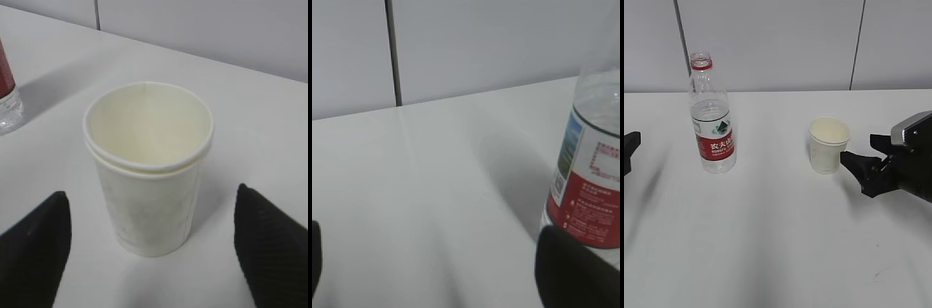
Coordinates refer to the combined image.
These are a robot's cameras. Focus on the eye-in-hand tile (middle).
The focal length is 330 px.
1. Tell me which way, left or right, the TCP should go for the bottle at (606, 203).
right
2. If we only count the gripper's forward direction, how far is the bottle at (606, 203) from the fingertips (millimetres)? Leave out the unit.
75
